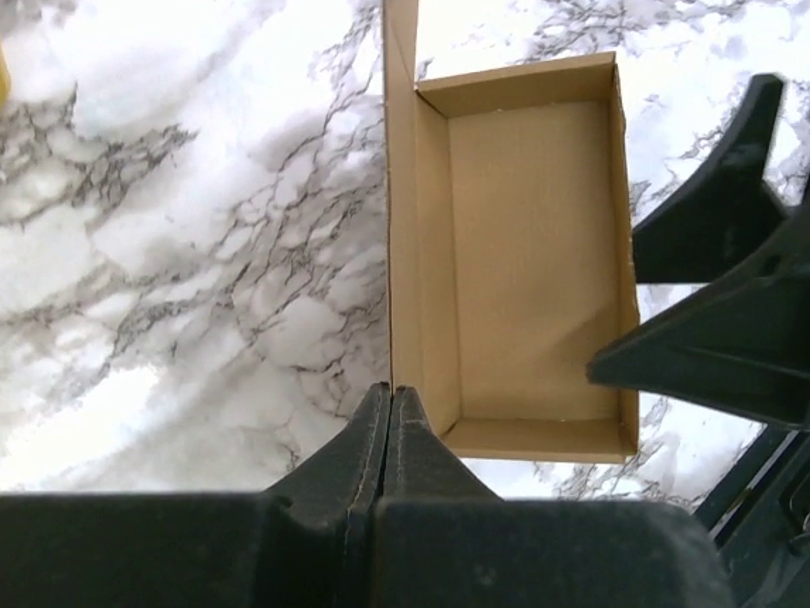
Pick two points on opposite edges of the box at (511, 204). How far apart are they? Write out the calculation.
True size ≈ 18.4 cm
Edges: (508, 68), (517, 458)
Size in pixels = √((517 - 508)² + (458 - 68)²) = 390 px
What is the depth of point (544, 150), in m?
0.29
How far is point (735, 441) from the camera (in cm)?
40.8
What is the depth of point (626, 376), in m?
0.23
